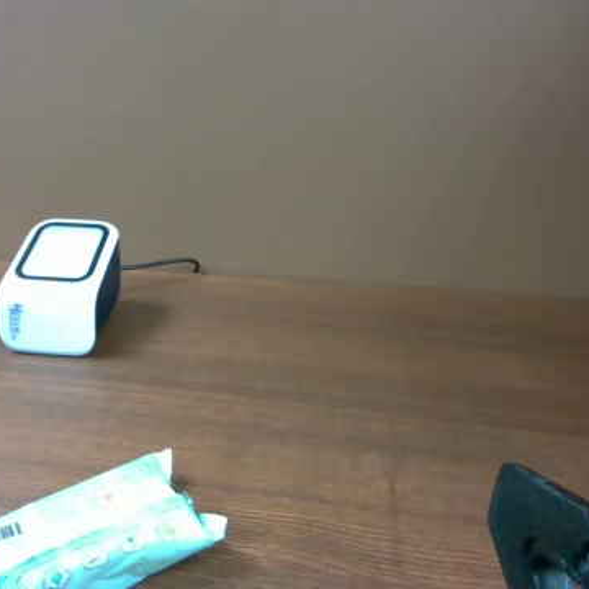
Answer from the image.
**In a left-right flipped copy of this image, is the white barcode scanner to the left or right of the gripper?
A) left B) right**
B

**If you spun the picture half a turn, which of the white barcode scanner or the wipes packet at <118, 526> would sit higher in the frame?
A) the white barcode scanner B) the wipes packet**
B

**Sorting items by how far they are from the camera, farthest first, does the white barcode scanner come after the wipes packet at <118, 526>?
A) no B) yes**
A

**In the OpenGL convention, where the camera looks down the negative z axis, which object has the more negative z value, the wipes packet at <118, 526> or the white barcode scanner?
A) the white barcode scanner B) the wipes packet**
A

